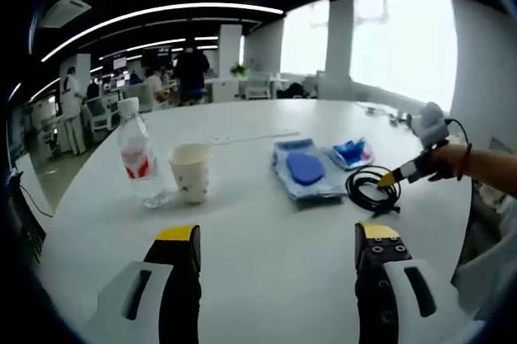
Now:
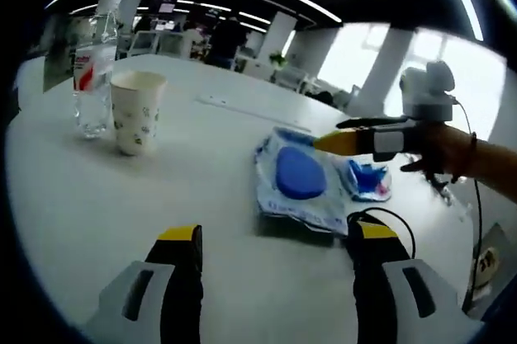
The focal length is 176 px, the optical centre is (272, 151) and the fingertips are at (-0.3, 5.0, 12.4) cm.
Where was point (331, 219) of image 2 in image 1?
[335, 187]
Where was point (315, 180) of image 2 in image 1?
[317, 169]
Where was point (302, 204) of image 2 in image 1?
[315, 185]
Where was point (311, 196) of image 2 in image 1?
[318, 179]
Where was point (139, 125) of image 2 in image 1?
[204, 181]
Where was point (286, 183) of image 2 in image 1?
[300, 178]
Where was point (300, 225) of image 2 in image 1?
[318, 197]
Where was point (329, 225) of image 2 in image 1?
[335, 191]
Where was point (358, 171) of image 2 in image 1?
[342, 151]
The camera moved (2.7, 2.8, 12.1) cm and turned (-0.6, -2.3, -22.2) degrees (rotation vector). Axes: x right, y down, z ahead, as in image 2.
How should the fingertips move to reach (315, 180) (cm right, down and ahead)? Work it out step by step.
In image 1: (317, 169)
Lens distortion: small
With the camera's turn undone = (317, 169) rotated by (0.6, 2.3, 22.2) degrees = (314, 185)
Parallax in y = 185 - 180 = 5 px, too small to triangulate
Depth ≈ 23.1 cm
Right of the camera ≈ 5.8 cm
Down from the camera ≈ 3.9 cm
From the fingertips = (right, down, depth) - fingertips = (5.8, 3.9, 23.1) - (-0.3, 5.0, 12.4) = (6.1, -1.1, 10.7) cm
Between the fingers? no
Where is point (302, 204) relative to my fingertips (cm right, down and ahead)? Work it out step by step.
In image 1: (315, 185)
Lens distortion: small
With the camera's turn undone = (315, 185) rotated by (0.6, 2.3, 22.2) degrees = (306, 199)
Parallax in y = 199 - 204 = -5 px, too small to triangulate
Depth ≈ 19.0 cm
Right of the camera ≈ 3.3 cm
Down from the camera ≈ 5.9 cm
From the fingertips = (right, down, depth) - fingertips = (3.3, 5.9, 19.0) - (-0.3, 5.0, 12.4) = (3.6, 0.9, 6.6) cm
Between the fingers? no
